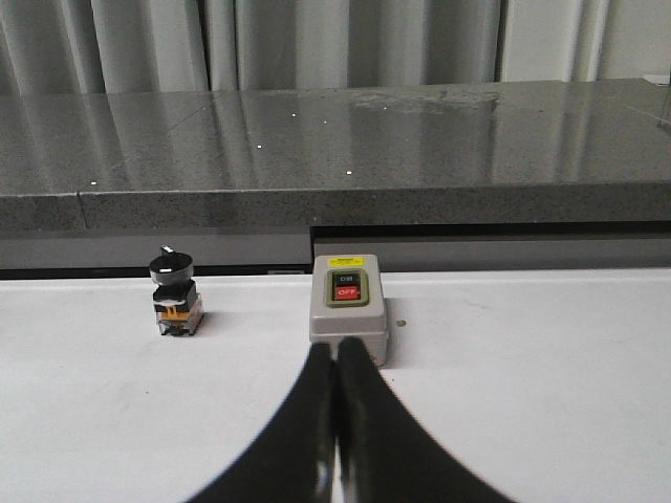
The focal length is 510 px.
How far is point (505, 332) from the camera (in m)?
0.434
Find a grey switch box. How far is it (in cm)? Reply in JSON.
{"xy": [348, 299], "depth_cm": 39.3}
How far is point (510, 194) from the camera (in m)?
0.482
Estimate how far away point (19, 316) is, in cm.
48.3
